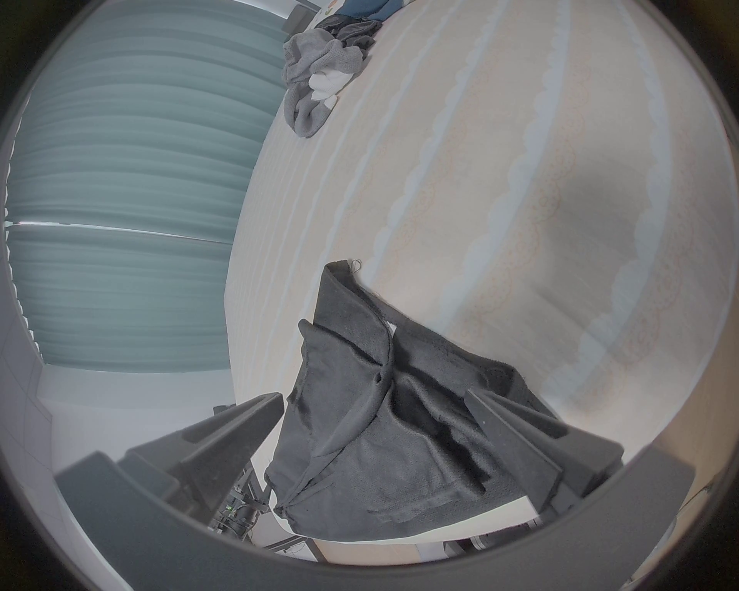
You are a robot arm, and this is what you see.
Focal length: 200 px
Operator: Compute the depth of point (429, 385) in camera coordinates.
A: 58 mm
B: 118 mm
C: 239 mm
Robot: B
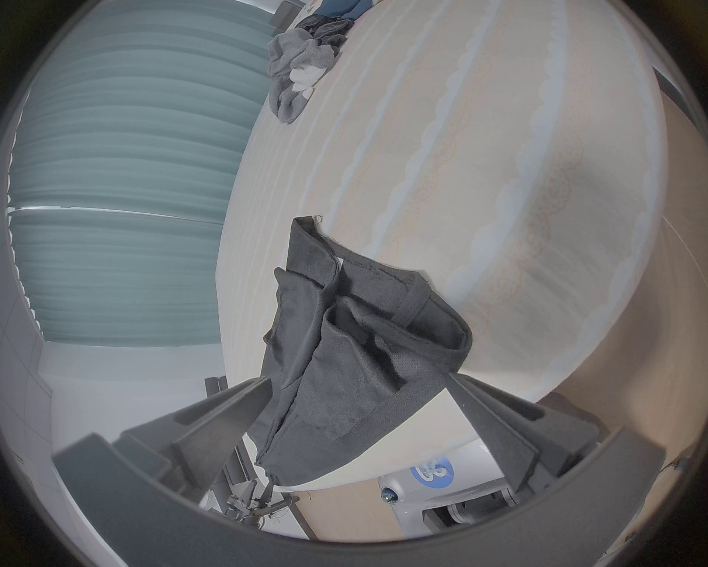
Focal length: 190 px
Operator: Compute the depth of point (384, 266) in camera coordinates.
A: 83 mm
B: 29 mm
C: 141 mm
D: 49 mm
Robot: C
